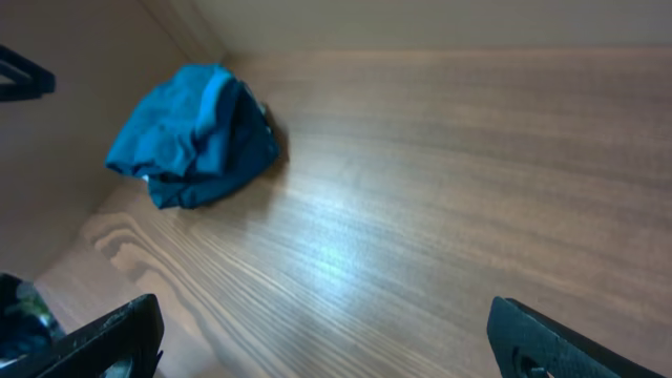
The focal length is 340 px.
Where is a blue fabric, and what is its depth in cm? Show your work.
Location: (194, 142)
Edge pixels: (148, 175), (252, 97)
Size in the image = sqrt((252 - 148)**2 + (175 - 97)**2) = 130 px
Actual size ~ 23.4 cm
Distance from the camera = focal length * actual size / size in the image = 340 * 23.4 / 130 = 61.2 cm
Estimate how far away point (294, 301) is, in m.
0.48
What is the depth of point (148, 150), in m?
0.57
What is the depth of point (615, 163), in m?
0.40
